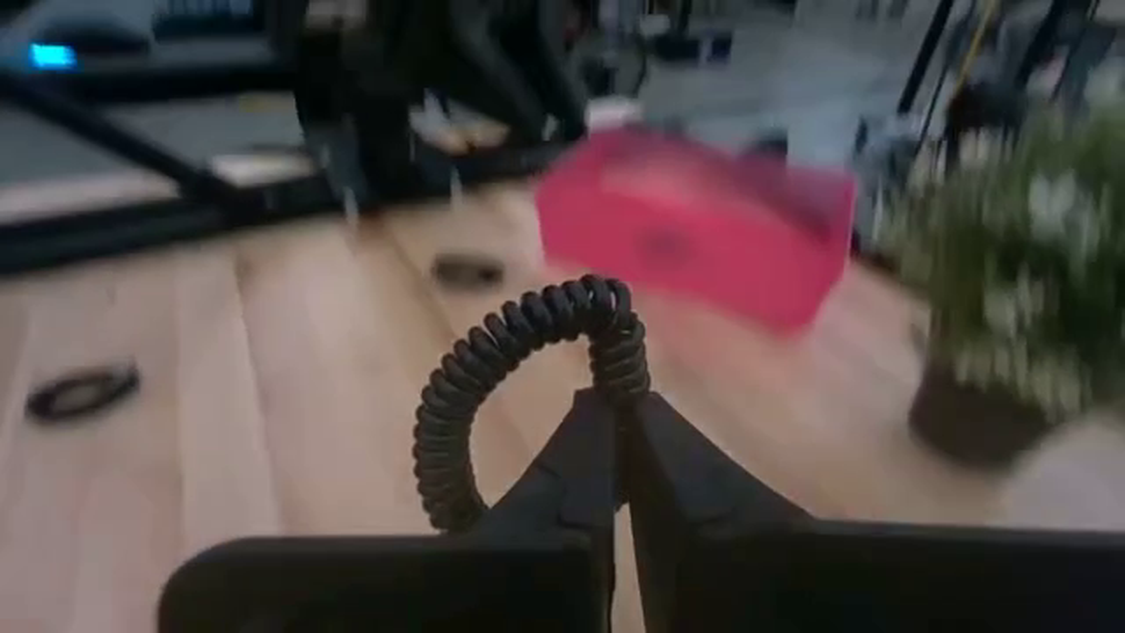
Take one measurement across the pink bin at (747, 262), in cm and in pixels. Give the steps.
Actual span ≈ 24.3 cm
Edge pixels: (538, 188), (846, 261)
Span in pixels = sqrt((846 - 538)^2 + (261 - 188)^2) = 317 px
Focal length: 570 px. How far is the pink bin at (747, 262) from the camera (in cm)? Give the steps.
Distance from the camera = focal length * actual span / span in pixels = 570 * 24.3 / 317 = 43.7 cm
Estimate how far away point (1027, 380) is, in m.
0.247
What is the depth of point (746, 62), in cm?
414.2
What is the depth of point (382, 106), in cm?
53.5
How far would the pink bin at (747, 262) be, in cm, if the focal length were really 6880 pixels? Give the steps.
Distance from the camera = focal length * actual span / span in pixels = 6880 * 24.3 / 317 = 527.4 cm
